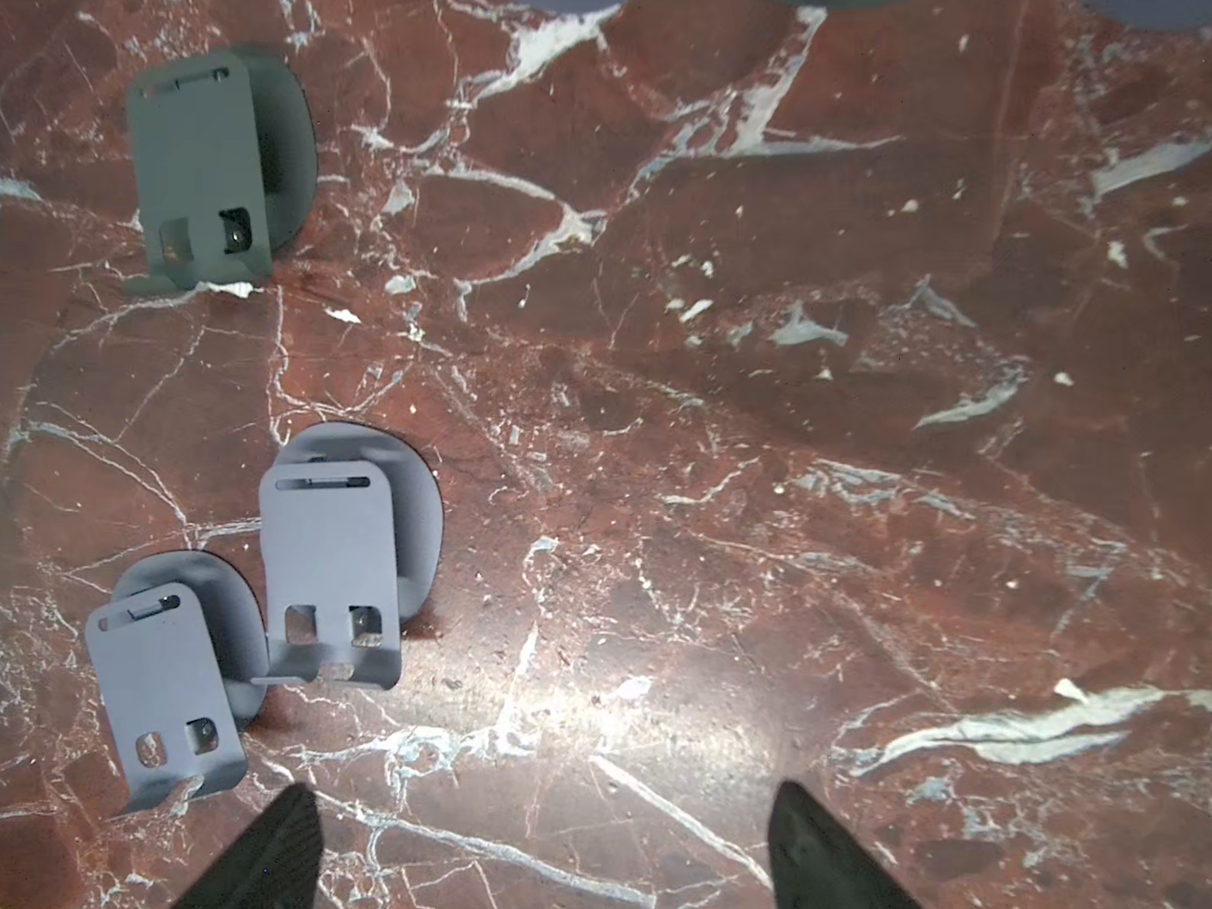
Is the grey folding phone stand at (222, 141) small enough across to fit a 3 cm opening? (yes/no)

no

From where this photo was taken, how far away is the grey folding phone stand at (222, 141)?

23 cm

